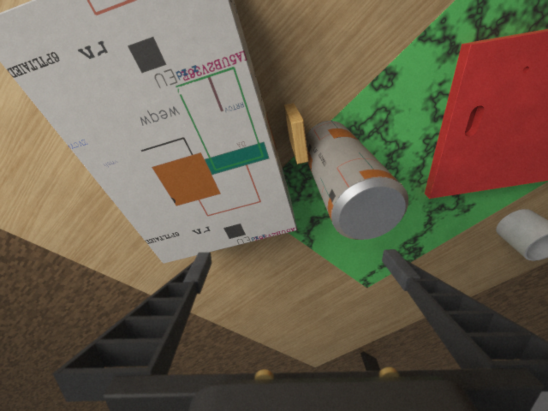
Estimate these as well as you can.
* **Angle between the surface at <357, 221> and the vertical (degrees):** 90°
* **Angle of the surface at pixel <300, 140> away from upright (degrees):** 90°
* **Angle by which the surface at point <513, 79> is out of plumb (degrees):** 90°
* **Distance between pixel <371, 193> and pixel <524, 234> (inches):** 13 inches
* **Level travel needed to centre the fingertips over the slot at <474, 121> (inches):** 8 inches
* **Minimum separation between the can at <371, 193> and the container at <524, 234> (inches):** 11 inches
